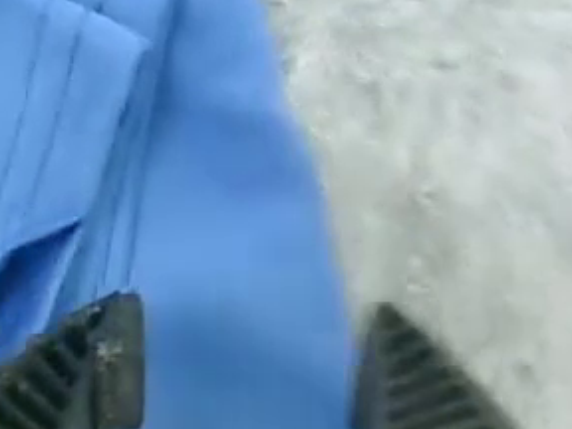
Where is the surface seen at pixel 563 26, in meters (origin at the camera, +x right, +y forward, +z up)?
(0.063, 0.210, 0.043)

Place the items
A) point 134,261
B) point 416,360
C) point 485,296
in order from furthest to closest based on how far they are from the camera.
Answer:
1. point 485,296
2. point 134,261
3. point 416,360

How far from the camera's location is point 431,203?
0.205m

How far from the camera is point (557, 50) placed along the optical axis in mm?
211

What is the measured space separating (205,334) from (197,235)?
2.1cm

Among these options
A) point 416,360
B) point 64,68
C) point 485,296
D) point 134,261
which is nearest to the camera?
point 416,360

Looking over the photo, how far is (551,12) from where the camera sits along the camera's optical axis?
0.209m

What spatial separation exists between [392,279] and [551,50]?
0.064 metres

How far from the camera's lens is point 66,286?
0.521ft

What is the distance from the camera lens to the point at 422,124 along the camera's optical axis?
0.661ft

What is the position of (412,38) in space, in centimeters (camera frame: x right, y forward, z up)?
(2.7, 19.8, 3.9)

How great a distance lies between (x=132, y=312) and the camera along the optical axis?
0.127 meters

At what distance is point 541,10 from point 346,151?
5.6cm

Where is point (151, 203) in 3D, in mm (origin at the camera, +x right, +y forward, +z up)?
(-27, 181, 2)

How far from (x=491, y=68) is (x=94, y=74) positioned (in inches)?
3.76

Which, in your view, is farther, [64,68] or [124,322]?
[64,68]

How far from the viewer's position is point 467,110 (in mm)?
205

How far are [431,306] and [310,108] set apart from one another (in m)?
0.054

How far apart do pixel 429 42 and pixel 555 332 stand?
76 millimetres

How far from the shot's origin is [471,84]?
204 mm

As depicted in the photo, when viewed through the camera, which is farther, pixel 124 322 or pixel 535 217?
pixel 535 217

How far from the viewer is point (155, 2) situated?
169 mm
